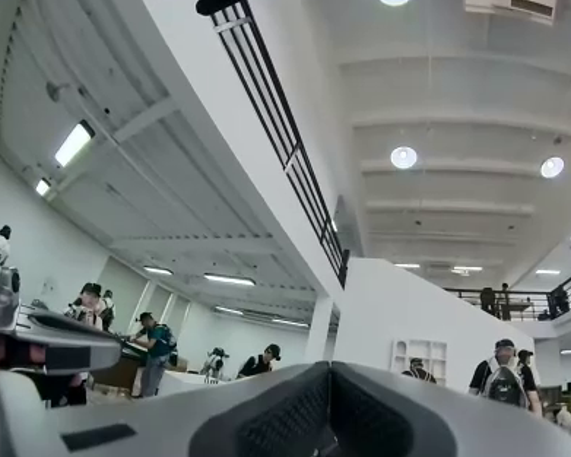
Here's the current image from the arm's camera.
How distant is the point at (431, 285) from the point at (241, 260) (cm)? About 399.2 centimetres apart.
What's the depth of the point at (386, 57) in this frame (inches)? Looks like 144.2 inches.
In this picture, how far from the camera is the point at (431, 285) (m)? Around 3.969 metres.
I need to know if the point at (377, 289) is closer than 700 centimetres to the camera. yes
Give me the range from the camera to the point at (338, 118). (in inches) It's about 176.3 inches away.
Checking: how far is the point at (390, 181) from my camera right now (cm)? It's roughly 631.1 centimetres from the lens.
